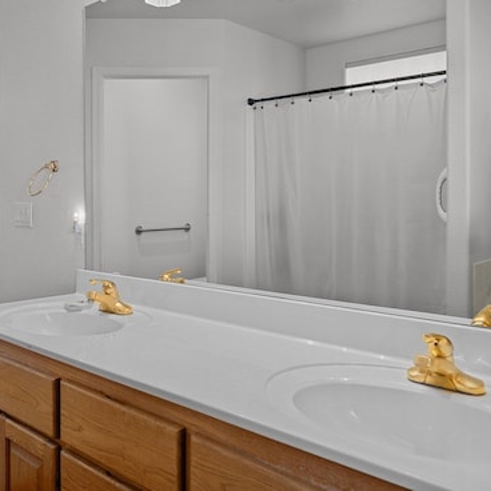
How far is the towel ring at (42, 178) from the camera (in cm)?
246.3
